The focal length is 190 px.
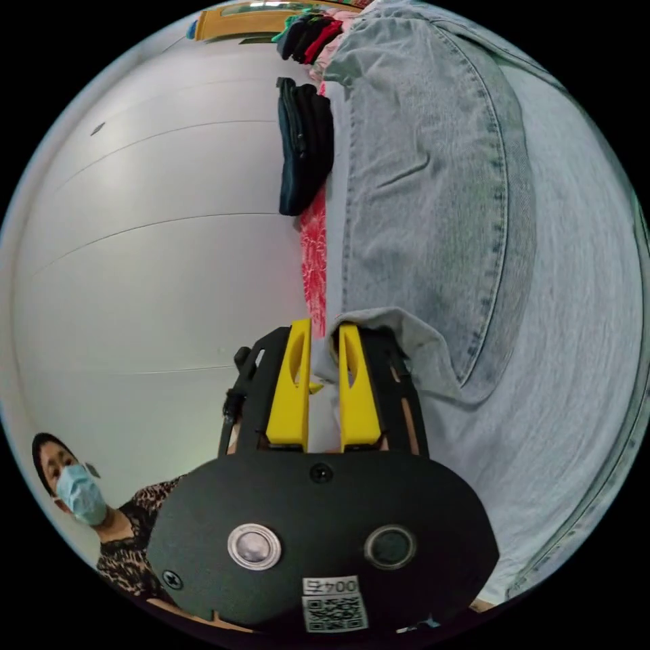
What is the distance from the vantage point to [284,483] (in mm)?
42

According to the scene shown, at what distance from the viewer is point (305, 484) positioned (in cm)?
4.2
